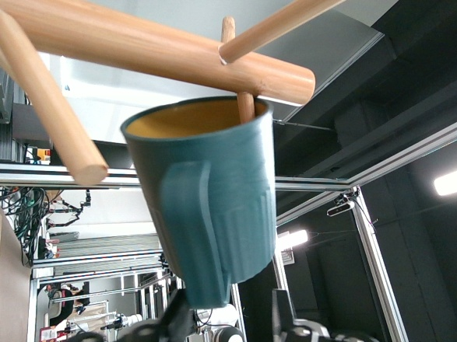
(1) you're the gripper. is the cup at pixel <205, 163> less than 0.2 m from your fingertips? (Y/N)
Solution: Y
